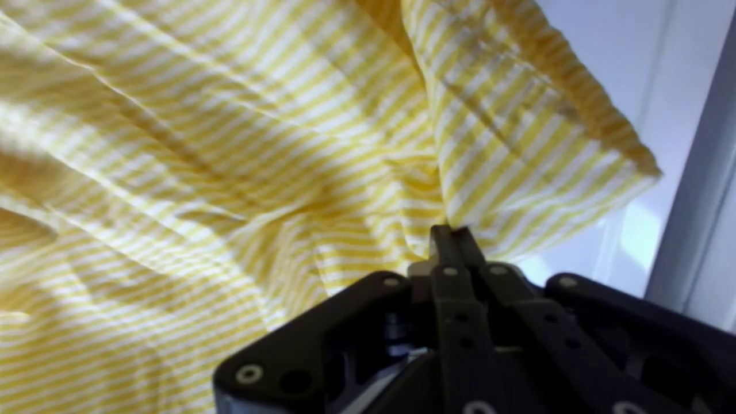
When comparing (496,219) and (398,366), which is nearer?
(398,366)

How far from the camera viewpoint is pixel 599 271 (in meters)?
0.301

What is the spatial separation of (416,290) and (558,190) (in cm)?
7.1

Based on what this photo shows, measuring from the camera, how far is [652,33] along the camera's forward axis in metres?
0.235

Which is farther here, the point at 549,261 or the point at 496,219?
the point at 549,261

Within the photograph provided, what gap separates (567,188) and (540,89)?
0.125 ft

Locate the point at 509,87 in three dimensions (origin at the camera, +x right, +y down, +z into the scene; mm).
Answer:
(51, -45, 156)

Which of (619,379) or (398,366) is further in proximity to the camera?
(398,366)

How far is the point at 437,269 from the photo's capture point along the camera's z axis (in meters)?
0.128

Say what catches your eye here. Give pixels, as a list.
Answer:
- towel (345,144)

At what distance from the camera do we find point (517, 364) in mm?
91

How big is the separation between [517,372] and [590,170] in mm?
96

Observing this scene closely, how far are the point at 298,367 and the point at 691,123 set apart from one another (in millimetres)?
282

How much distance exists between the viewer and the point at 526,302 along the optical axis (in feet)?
0.340

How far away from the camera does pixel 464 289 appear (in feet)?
0.380

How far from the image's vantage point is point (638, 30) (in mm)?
234

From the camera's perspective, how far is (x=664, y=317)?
10.5cm

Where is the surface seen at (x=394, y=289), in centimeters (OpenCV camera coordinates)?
(0.6, 2.2, 11.6)
